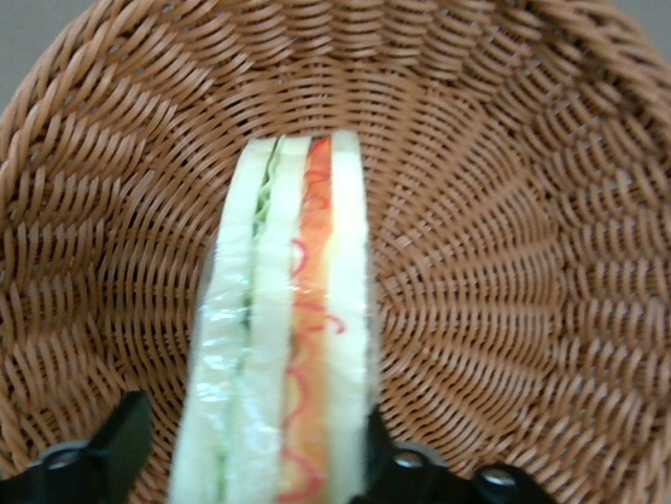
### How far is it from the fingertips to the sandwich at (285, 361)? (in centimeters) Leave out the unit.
3.5

